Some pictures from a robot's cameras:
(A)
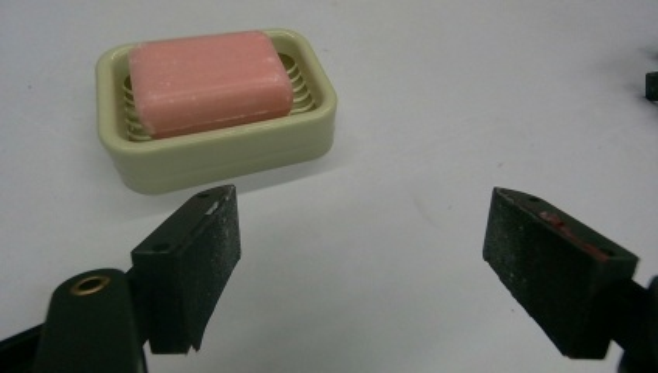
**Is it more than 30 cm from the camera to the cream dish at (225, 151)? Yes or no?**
No.

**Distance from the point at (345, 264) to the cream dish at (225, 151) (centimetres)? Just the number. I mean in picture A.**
8.4

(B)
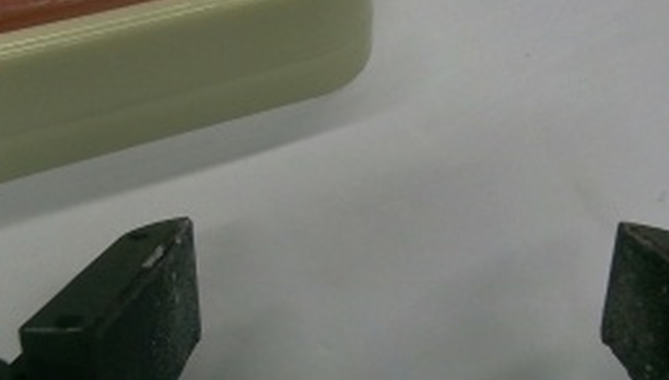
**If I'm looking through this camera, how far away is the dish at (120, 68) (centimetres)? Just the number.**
11.4

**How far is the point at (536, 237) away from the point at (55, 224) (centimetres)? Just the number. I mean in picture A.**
20.1

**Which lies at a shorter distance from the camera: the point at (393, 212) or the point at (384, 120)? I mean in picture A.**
point at (393, 212)

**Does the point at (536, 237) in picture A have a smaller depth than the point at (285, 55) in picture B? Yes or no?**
Yes.

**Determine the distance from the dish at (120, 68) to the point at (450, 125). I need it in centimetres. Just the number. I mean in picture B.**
7.7

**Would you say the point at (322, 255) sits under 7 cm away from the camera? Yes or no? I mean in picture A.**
No.

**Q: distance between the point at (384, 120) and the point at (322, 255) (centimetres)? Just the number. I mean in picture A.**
10.8

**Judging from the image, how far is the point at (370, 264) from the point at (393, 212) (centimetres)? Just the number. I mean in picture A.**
3.5

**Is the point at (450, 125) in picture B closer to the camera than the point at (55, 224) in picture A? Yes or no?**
Yes.

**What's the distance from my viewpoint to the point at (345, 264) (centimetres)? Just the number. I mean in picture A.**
17.0

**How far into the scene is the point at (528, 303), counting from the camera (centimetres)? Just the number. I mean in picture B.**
11.7

